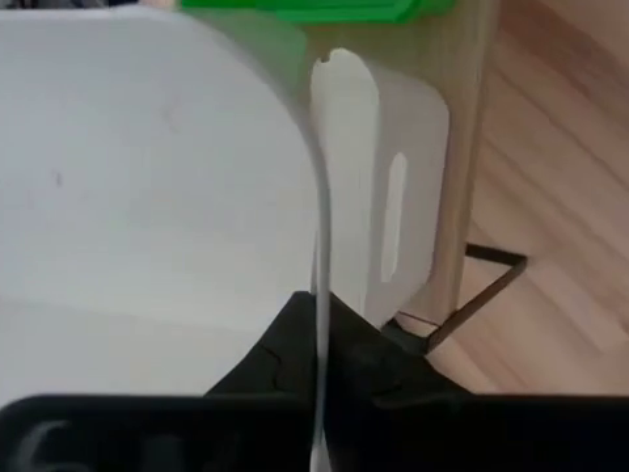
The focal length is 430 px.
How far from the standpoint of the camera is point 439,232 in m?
0.233

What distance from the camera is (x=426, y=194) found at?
0.210 meters

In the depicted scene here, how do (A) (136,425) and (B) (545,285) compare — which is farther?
(B) (545,285)

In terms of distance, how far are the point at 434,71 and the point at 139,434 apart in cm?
22.2

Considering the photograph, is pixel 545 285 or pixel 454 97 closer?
pixel 454 97

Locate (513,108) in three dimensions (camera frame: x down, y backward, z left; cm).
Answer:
(-9.7, -33.5, -15.0)

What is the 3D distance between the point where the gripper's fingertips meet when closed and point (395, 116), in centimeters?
9.8

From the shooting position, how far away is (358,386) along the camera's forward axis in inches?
2.60

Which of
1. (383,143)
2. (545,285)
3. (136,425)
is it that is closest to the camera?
(136,425)

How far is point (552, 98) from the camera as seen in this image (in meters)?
0.318

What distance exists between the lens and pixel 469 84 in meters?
0.210

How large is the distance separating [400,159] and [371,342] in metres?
0.119

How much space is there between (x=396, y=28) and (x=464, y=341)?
283 mm

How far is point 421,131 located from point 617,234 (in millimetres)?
203

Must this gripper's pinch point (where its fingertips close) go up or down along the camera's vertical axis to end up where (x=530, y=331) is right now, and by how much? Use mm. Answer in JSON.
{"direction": "down", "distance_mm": 57}

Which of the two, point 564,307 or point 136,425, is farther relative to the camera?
point 564,307

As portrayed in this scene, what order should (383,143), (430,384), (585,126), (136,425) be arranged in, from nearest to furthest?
(136,425)
(430,384)
(383,143)
(585,126)

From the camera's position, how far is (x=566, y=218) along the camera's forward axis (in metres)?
0.326

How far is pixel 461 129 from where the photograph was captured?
216mm

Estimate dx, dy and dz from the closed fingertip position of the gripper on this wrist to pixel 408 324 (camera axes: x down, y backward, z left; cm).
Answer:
(3.1, -14.2, -5.3)

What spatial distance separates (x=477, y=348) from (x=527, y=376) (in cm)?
4.3

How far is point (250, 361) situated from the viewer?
0.221ft

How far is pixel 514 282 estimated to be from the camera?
35.9 centimetres

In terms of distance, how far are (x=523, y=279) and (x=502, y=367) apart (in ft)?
0.270

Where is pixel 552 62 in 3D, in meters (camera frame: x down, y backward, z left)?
(-0.122, -0.313, -0.167)

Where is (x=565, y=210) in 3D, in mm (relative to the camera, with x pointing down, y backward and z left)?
(-19, -326, -183)

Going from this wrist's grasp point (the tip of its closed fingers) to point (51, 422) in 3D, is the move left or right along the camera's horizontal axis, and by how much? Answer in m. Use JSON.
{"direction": "left", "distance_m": 0.021}
